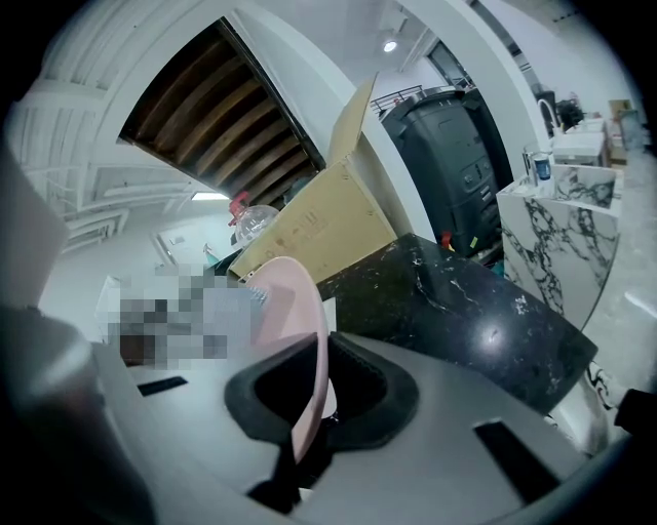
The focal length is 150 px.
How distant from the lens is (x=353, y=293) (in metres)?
0.369

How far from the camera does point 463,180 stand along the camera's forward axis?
593 millimetres

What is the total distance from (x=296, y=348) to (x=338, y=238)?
401 mm

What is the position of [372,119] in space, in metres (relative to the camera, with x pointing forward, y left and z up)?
(0.506, -0.175, 0.578)

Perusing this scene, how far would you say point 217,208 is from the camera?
3168mm

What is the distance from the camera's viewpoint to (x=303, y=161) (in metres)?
2.020

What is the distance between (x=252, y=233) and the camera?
60.6 centimetres

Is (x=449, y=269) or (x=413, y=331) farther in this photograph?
(x=449, y=269)

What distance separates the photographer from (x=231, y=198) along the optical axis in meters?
1.942

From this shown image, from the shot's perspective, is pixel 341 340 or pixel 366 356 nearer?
pixel 366 356

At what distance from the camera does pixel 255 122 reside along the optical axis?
123.8 centimetres

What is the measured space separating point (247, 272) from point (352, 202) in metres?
0.429

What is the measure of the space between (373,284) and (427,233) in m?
0.531

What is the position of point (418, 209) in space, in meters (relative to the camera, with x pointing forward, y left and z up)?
(0.643, -0.408, 0.224)

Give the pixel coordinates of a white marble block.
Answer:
(575, 226)

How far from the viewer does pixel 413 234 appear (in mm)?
447

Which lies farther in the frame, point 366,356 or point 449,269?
point 449,269

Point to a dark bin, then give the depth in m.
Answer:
[452, 154], 0.560 m

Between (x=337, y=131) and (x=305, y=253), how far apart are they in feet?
1.953
